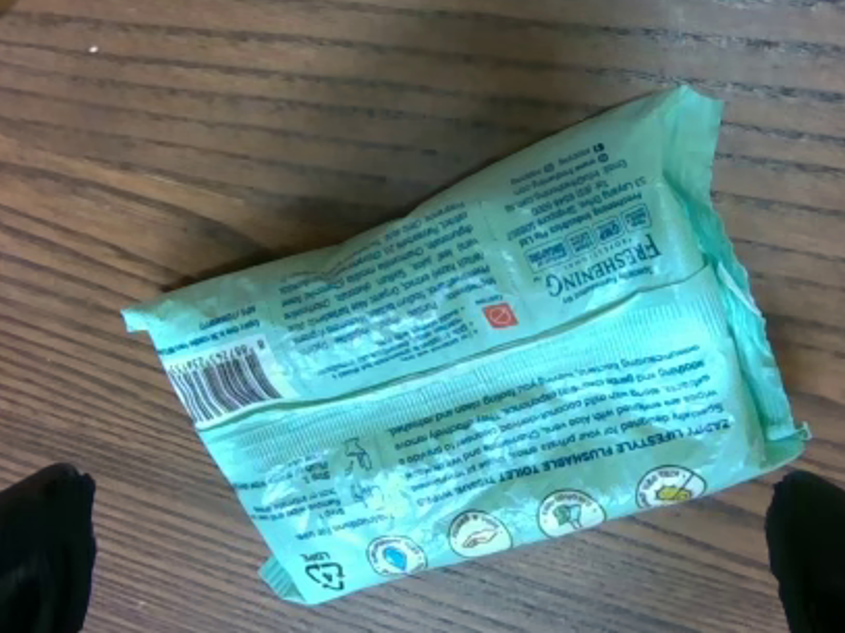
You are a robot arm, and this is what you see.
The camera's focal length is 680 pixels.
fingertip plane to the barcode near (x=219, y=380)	1.6 inches
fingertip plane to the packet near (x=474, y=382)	1.3 inches
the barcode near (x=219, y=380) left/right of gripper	left
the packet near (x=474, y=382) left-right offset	right: 0.2 inches
